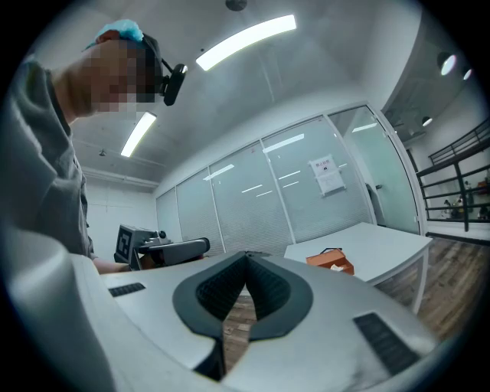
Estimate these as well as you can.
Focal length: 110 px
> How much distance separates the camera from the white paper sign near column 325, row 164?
Somewhere near 134 centimeters.
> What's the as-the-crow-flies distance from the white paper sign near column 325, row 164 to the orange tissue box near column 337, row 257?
~122 centimeters
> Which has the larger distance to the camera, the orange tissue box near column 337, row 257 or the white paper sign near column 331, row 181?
The more distant is the white paper sign.
